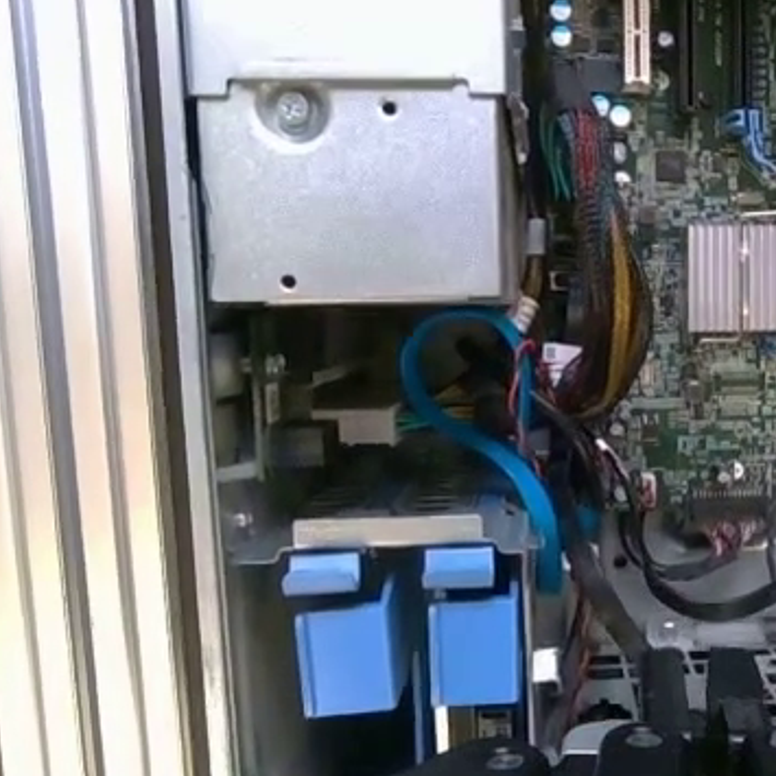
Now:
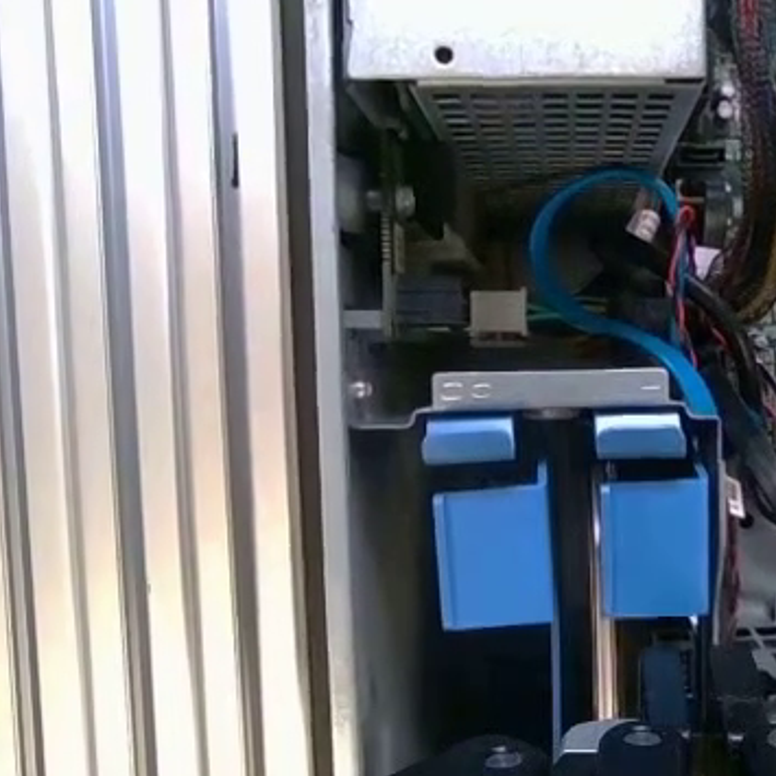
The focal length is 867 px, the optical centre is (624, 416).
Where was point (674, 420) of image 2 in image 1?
[488, 554]
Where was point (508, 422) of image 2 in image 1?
[355, 557]
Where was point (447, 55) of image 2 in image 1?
[291, 282]
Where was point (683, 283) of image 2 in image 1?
[525, 404]
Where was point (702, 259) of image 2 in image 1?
[560, 359]
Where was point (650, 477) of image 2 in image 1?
[470, 598]
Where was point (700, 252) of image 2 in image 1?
[559, 352]
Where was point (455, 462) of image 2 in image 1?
[309, 593]
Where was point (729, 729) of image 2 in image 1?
on the gripper
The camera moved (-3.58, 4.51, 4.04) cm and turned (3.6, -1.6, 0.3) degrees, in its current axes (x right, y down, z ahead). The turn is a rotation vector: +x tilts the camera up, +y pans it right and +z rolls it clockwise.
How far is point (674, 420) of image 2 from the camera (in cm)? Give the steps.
Match in image 1: (488, 554)
Lens distortion: small
Without the rotation = (488, 554) rotated by (-3.6, 1.6, -0.3) degrees = (512, 610)
Disparity in y = 610 − 420 = 190 px
Pixels from centre = 610 − 416 = 194 px
Depth = (focal length × move down − pixels from centre × move ahead) ÷ disparity = (867 × 4.51 − 194 × 4.04) ÷ 190 = (3910.17 − 783.76) ÷ 190 = 3126.41 ÷ 190 = 16.5 cm
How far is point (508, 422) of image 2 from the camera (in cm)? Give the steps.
Match in image 1: (355, 557)
Lens distortion: small
Without the rotation = (355, 557) rotated by (-3.6, 1.6, -0.3) degrees = (379, 614)
Disparity in y = 614 − 422 = 192 px
Pixels from centre = 614 − 416 = 198 px
Depth = (focal length × move down − pixels from centre × move ahead) ÷ disparity = (867 × 4.51 − 198 × 4.04) ÷ 192 = (3910.17 − 799.92) ÷ 192 = 3110.25 ÷ 192 = 16.2 cm
